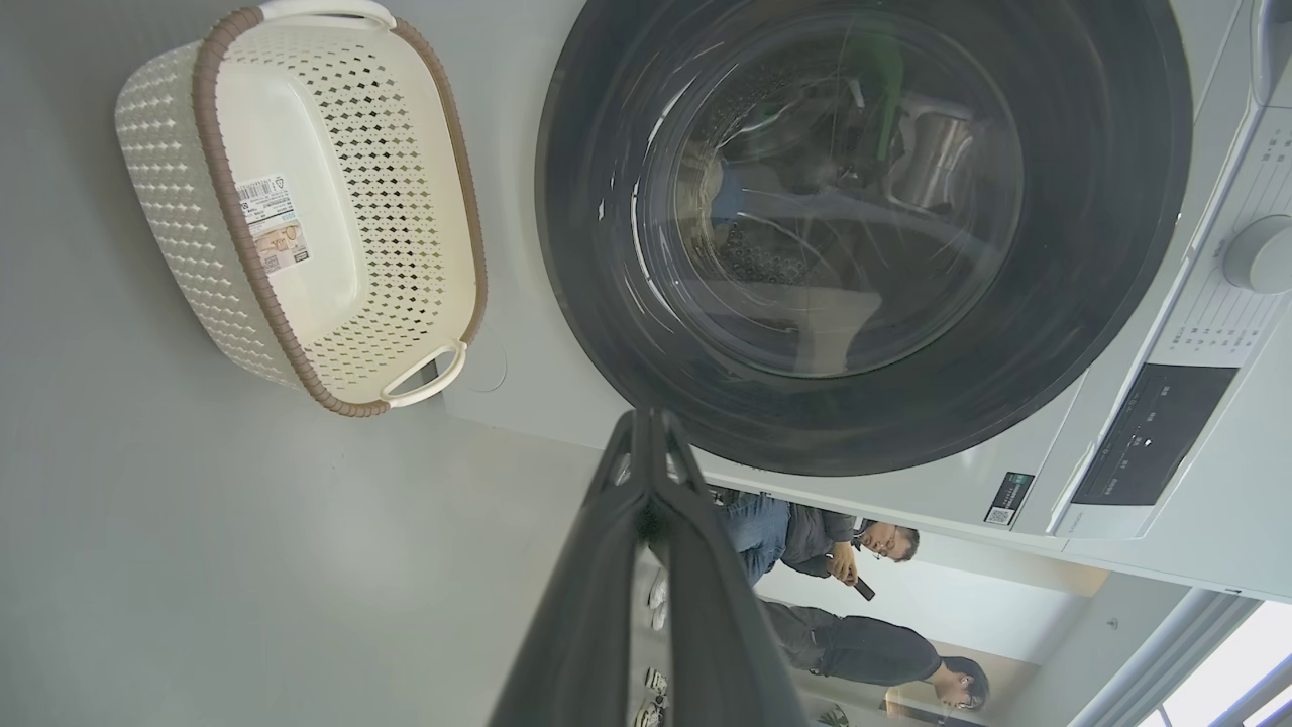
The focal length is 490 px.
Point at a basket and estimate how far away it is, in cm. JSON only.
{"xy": [289, 132], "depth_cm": 42.7}
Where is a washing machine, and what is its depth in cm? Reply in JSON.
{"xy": [890, 228], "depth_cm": 42.0}
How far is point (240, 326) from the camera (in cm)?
29.9
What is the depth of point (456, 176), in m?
0.45
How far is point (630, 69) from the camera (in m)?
0.38
